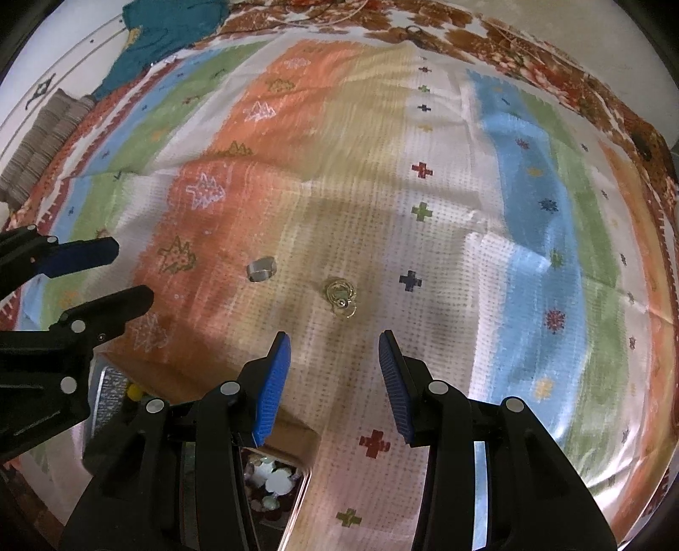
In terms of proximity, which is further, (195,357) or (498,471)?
(195,357)

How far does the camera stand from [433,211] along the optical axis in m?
0.192

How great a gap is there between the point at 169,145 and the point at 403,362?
1.093ft

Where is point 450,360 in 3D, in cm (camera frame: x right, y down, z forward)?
(7.4, 5.6, 15.6)

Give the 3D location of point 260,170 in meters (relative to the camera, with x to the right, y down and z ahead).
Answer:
(-0.068, -0.093, 0.207)

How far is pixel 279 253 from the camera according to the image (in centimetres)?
19.2

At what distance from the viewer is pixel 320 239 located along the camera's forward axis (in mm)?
195

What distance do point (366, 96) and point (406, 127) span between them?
0.076 m

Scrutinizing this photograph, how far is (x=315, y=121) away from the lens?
0.243 metres

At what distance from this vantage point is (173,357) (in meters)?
0.165

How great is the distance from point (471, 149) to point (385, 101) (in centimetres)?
11.6

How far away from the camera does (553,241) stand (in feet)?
0.598

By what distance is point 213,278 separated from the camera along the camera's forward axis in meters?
0.187

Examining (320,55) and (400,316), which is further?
(320,55)

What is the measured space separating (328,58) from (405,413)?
0.447 m

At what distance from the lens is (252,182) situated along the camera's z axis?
8.24 inches
